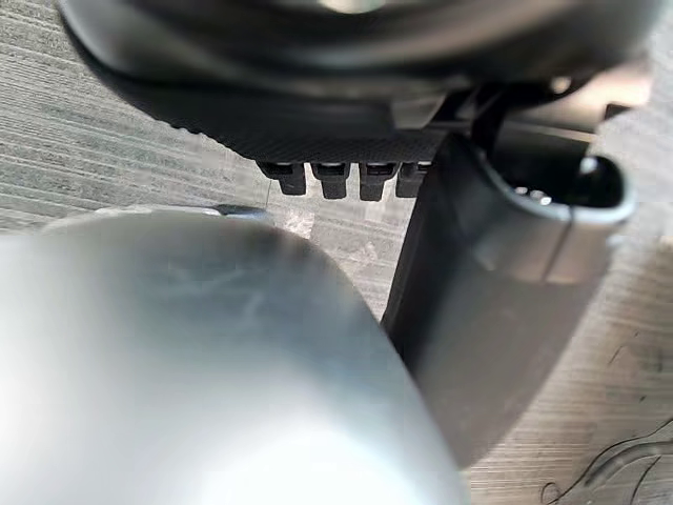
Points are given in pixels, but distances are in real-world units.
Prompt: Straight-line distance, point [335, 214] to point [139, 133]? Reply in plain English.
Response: ~37.0 centimetres

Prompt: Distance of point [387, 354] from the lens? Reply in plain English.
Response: About 6.7 centimetres from the camera.

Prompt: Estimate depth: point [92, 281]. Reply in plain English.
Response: Estimated at 7.2 centimetres.

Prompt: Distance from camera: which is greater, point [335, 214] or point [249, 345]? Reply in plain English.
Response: I'd go with point [335, 214].

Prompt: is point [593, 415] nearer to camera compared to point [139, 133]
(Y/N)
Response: N

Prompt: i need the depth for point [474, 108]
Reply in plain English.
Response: The camera is 4.5 centimetres from point [474, 108].

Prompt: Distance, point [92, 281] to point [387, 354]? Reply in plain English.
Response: Looks like 6.9 centimetres.

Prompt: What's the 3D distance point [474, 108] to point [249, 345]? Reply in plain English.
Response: Somewhere around 5.7 centimetres.

